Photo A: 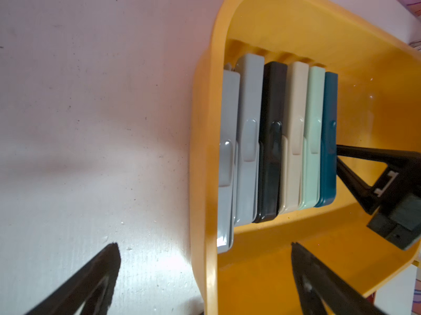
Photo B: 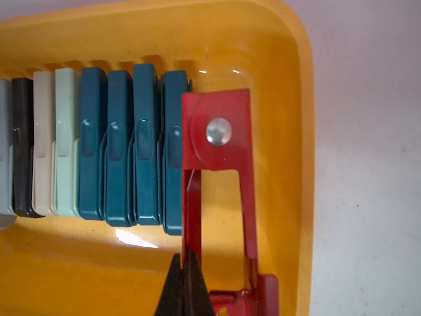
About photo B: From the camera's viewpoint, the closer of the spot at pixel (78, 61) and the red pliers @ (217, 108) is the red pliers @ (217, 108).
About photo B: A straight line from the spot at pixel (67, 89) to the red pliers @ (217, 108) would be 17.1 cm long.
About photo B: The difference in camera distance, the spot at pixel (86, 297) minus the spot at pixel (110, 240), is -3.4 cm.
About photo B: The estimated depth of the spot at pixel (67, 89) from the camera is 16.8 cm.
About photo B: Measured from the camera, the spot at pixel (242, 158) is 8.8 cm away.
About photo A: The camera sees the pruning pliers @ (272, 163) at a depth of 16.6 cm.
